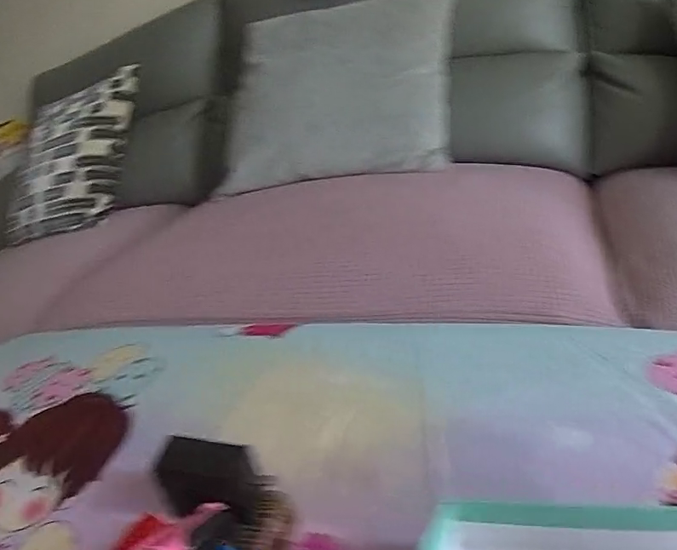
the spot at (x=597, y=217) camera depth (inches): 27.0
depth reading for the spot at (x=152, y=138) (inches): 46.1
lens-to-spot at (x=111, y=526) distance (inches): 10.7
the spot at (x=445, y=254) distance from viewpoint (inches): 21.0
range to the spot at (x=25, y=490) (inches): 12.5
